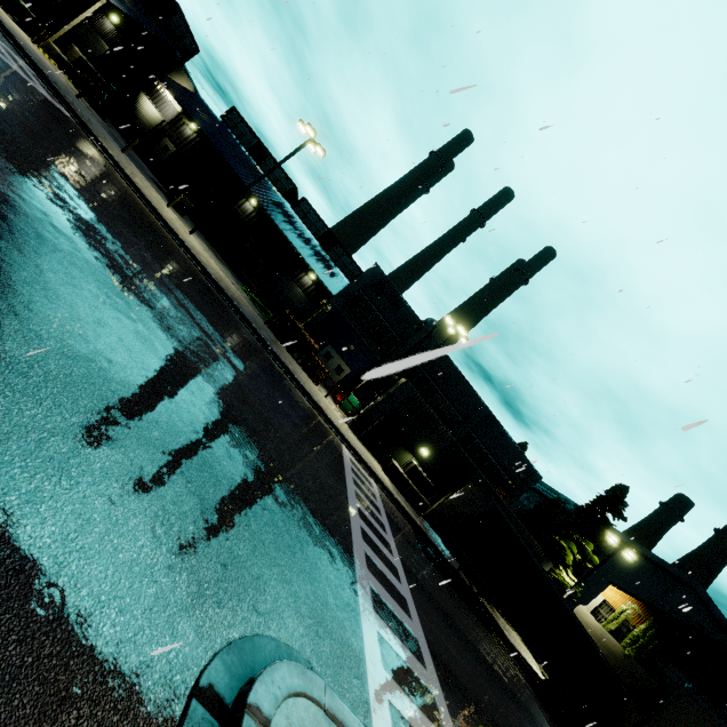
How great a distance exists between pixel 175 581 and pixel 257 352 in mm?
13306

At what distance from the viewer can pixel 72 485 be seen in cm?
356

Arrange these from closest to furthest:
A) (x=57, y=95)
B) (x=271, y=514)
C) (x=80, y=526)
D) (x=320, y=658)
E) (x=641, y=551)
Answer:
(x=80, y=526)
(x=320, y=658)
(x=271, y=514)
(x=57, y=95)
(x=641, y=551)

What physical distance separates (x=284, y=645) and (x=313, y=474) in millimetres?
6353

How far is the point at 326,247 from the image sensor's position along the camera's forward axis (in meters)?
41.5

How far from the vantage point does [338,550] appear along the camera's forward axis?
8360 millimetres

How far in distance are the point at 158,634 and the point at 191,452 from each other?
9.61 ft

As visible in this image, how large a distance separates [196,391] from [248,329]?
37.2 feet

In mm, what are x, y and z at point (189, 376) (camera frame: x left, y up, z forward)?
(3773, -281, 7890)

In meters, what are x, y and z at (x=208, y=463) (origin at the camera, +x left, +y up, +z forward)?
(2.58, -1.66, 6.06)

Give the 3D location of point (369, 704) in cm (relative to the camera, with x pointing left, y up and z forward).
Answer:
(-8, -490, 526)

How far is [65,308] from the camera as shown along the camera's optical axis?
221 inches

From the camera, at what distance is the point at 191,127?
120 ft

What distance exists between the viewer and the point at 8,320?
4369 millimetres

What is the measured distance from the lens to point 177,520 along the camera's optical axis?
4.48 meters

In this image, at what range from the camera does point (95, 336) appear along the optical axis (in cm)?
578

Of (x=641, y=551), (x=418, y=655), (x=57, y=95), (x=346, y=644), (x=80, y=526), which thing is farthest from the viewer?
(x=641, y=551)

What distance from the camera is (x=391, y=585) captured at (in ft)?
32.3

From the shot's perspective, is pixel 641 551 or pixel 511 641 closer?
pixel 511 641

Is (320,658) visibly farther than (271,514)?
No

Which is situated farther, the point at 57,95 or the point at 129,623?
the point at 57,95

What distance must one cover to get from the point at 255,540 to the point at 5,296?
4698mm

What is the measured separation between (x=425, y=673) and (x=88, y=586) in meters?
7.57
